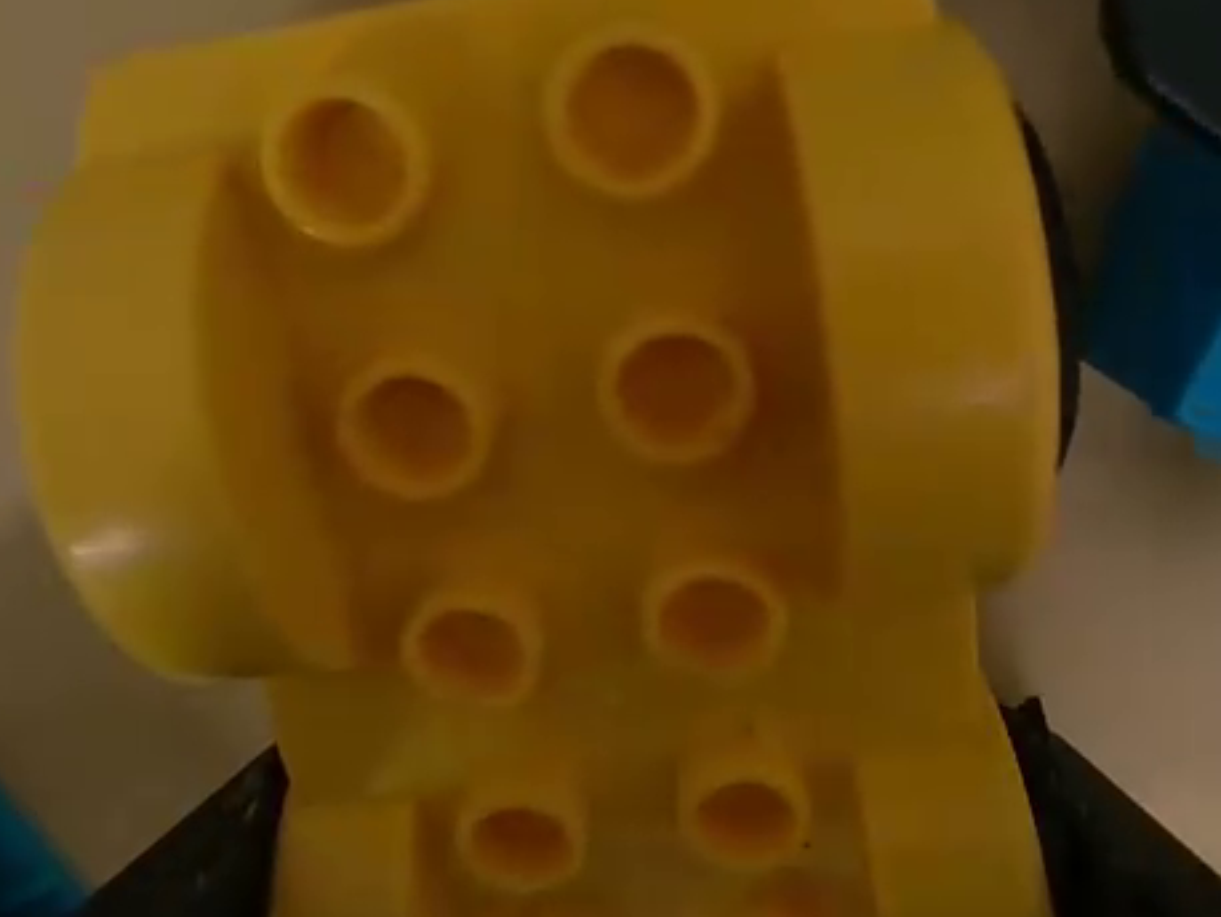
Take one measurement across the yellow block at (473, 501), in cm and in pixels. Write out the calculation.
Actual span ≈ 5.5 cm
Endpoints: (38, 508), (1053, 492)
Apparent span = √((1053 − 38)² + (508 − 492)²) = 1015 px
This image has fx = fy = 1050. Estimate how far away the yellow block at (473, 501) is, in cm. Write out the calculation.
Distance = focal length × actual span ÷ apparent span = 1050 × 5.5 ÷ 1015 = 5.7 cm
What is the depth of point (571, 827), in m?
0.068
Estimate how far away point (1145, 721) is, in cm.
10.0
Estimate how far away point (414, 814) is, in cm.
7.1
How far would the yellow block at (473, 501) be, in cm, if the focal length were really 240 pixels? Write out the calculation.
Distance = focal length × actual span ÷ apparent span = 240 × 5.5 ÷ 1015 = 1.3 cm
